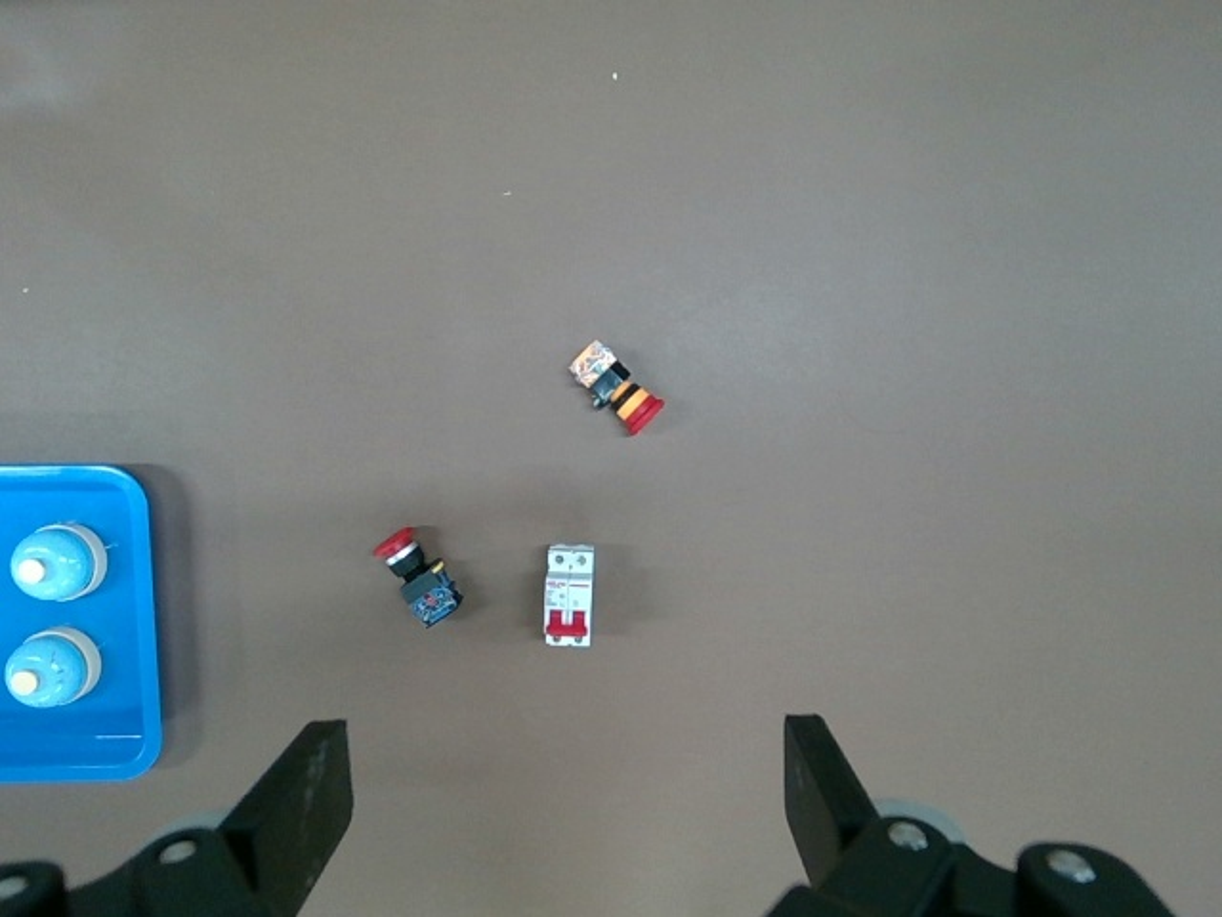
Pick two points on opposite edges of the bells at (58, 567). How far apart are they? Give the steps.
Physical span ≈ 6.0 cm
Opposite edges: (58, 526), (58, 600)
Span in the image = 600 - 526 = 74 px
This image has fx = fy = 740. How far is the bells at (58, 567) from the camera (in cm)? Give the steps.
Distance = focal length * physical span / span in the image = 740 * 6.0 / 74 = 60.0 cm
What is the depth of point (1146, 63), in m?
0.590
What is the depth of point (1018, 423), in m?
0.615
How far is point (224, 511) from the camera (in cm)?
61.7
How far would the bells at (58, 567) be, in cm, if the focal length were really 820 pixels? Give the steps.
Distance = focal length * physical span / span in the image = 820 * 6.0 / 74 = 66.5 cm
